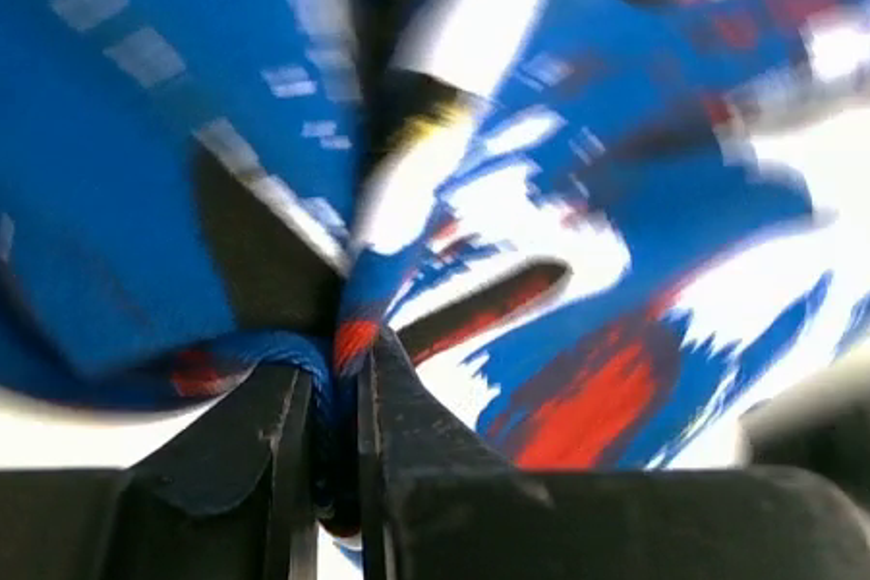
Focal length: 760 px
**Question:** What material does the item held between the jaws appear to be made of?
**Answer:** It appears to be made of soft, flexible fabric.

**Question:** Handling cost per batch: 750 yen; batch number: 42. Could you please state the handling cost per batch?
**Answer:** The handling cost per batch is 750 yen.

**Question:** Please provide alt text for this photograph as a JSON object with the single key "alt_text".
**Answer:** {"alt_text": "Close view of dark gripper jaws pinching a gathered, multicoloured patterned item against a bright background."}

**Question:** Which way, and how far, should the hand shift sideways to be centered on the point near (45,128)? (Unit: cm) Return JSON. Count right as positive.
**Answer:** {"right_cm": -5.2}

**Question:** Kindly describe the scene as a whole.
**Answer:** Two dark gripper jaws at the bottom of the view pinch a piece of cloth, which gathers into folds where it is held. The cloth is mainly blue, with white, red, black and small yellow areas in its pattern. Parts of the image are blurred, and the background is mostly bright white.

